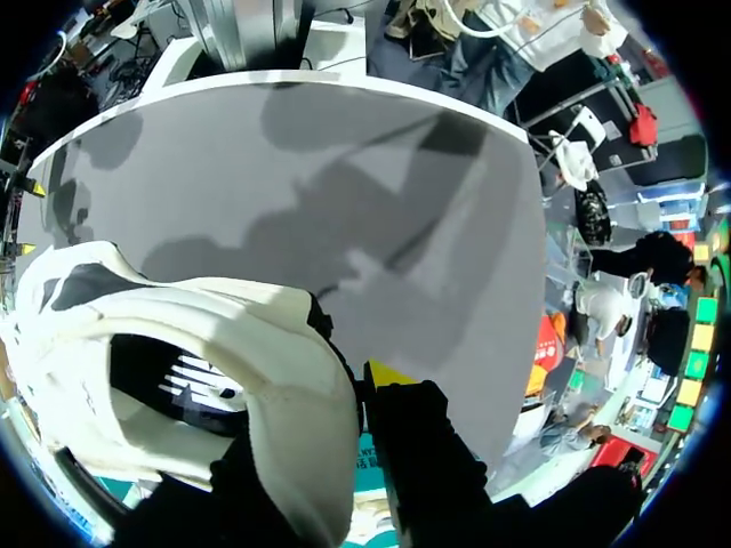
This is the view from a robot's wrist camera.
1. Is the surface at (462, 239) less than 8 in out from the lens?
No.
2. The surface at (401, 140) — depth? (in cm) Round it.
Estimated at 37 cm.
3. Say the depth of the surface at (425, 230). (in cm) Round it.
I'd say 37 cm.
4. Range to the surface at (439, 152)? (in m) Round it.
It's 0.38 m away.
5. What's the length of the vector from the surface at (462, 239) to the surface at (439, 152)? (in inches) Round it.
approx 6 in
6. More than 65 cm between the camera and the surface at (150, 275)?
No.
